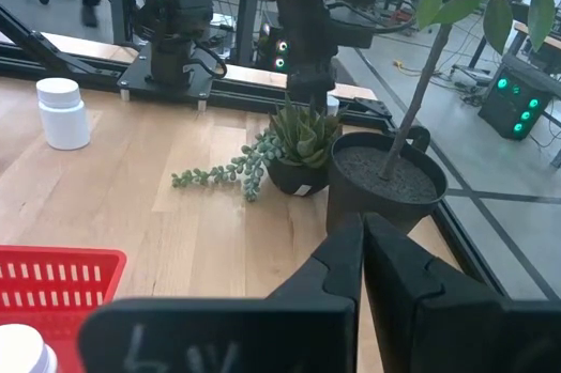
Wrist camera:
From the lens, the dark pot at (350, 200) is about 32.2 cm away.
The real-world length of the bottle at (62, 106) comes to approximately 7.6 cm.
